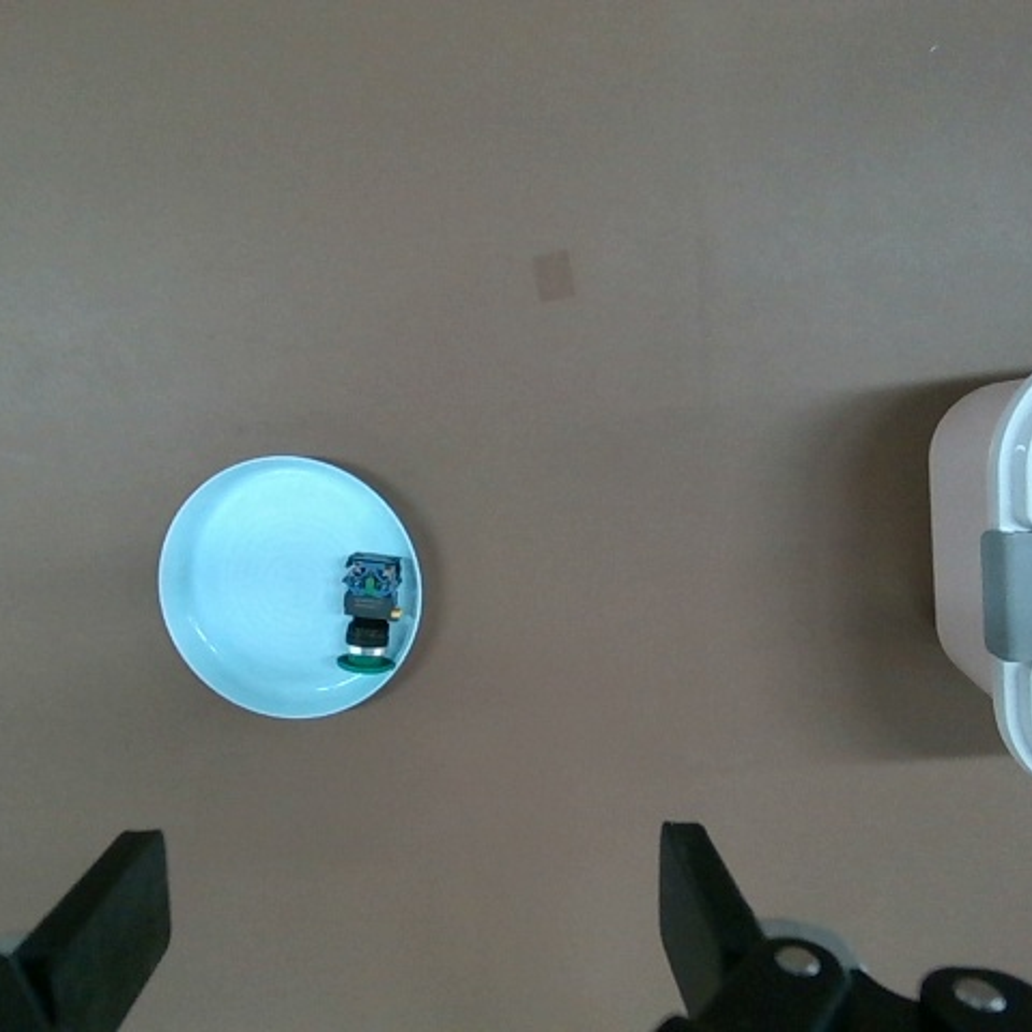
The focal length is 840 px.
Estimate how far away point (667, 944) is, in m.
0.143
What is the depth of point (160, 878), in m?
0.146
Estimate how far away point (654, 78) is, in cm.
52.2
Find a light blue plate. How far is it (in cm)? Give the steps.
Pixel: (261, 542)
Opposite edges: (290, 459), (290, 717)
Size in the image = 717 - 459 = 258 px
Actual size ≈ 18.2 cm
Depth = focal length · actual size / size in the image = 840 · 18.2 / 258 = 59.3 cm
